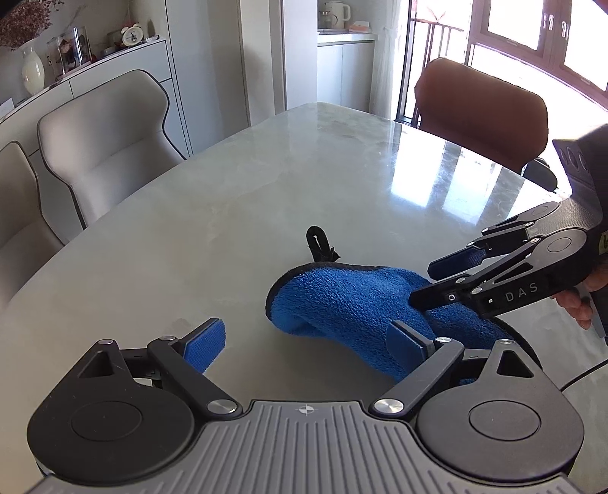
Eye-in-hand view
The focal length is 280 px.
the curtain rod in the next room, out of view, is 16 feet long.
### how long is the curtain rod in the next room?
16 feet

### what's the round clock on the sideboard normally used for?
it's used for telling the time.

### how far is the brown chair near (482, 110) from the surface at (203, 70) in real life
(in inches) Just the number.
43.6

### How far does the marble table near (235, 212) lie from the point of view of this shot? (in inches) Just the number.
12.6

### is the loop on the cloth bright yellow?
no, the loop is black

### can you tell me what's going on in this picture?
a gripper is over a dining table with a blue cloth on it, while a second hand-held gripper reaches in from the right and chairs stand around the table.

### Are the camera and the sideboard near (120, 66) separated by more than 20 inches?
Yes.

